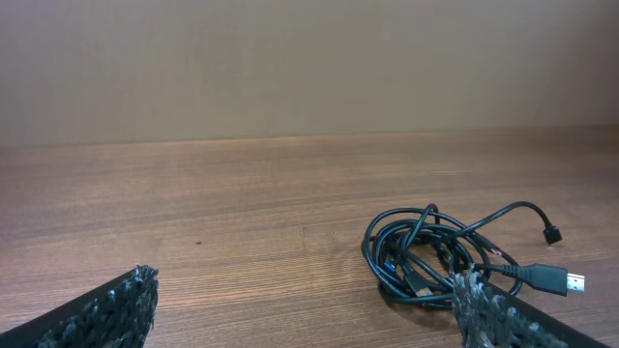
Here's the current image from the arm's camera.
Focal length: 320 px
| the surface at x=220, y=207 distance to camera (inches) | 16.5 |
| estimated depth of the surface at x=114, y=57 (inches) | 20.2 |
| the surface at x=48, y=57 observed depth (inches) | 19.5 |
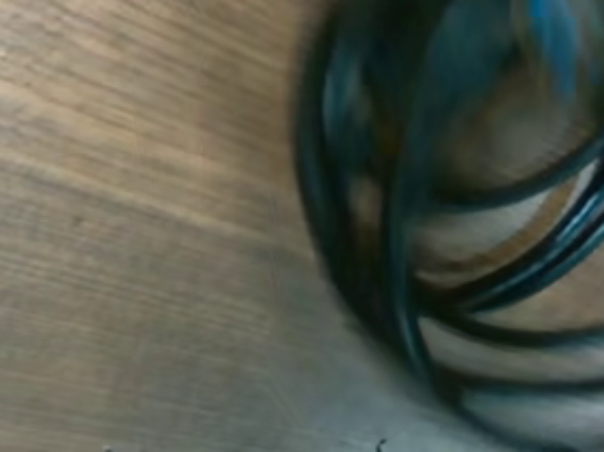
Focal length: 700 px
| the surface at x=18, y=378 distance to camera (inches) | 6.1 |
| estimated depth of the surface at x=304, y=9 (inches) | 6.0 |
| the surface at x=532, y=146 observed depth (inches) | 7.3 |
